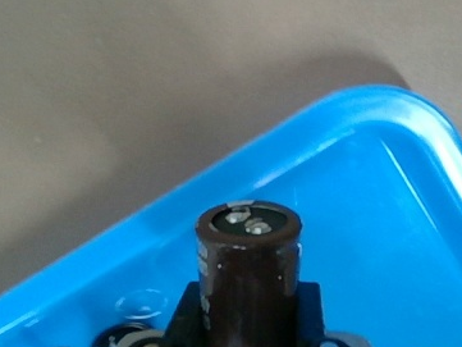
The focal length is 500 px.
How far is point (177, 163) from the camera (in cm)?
21.7
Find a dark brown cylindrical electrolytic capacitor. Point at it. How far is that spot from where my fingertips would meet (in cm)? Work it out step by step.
Where the fingertips would meet: pixel (251, 328), depth ≈ 16.4 cm
Dark brown cylindrical electrolytic capacitor: pixel (250, 309), depth ≈ 13.4 cm
Forward = object depth − fingertip depth = 13.4 − 16.4 = -3.0 cm
Right of the fingertips ≈ 0.1 cm
Down from the fingertips ≈ -1.7 cm
Straight-line distance = √(forward² + right² + down²) = √((-3.0)² + 0.1² + (-1.7)²) = 3.4 cm
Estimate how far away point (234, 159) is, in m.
0.18
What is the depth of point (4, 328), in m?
0.20
